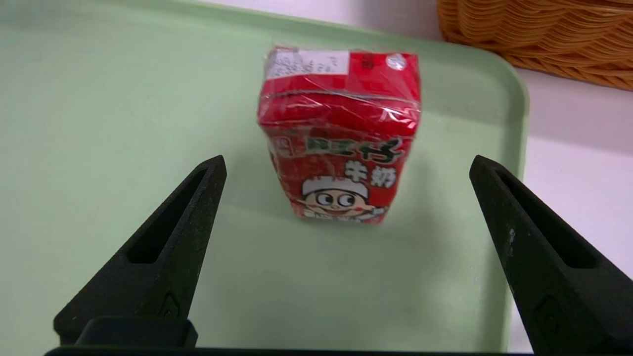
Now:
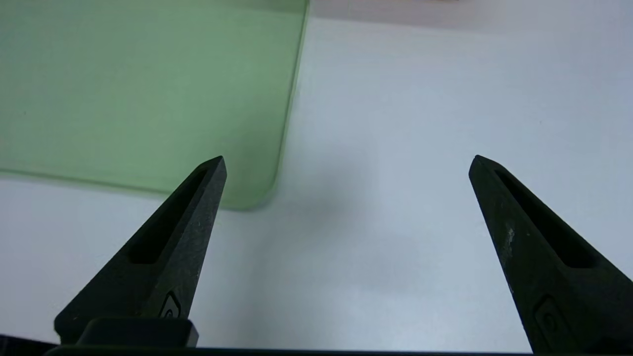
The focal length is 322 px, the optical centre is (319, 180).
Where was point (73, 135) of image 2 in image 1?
[26, 318]
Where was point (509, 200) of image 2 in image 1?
on the gripper
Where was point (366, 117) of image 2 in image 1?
out of view
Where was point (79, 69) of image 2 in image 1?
[72, 177]
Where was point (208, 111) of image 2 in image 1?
[301, 310]
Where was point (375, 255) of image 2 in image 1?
out of view
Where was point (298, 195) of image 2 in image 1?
out of view
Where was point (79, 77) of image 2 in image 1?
[68, 193]
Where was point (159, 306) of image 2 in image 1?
on the gripper
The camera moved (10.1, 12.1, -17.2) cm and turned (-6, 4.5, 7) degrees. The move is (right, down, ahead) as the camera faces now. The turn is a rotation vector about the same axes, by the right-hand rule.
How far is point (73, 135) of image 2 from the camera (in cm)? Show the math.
In image 1: (26, 318)
Lens distortion: small
With the camera's turn undone = (26, 318) rotated by (6, -4.5, -7) degrees = (10, 325)
Parallax in y = 325 - 135 = 190 px
Pixels from centre = 325 - 180 = 145 px
Depth = (focal length * move down - pixels from centre * move ahead) / parallax = (322 * 12.1 - 145 * (-17.2)) / 190 = (3896.2 - (-2494)) / 190 = 6390.2 / 190 = 33.6 cm
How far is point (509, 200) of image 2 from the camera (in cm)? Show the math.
In image 1: it moves with the camera, so can't triangulate
Depth by eye ≈ 9.2 cm
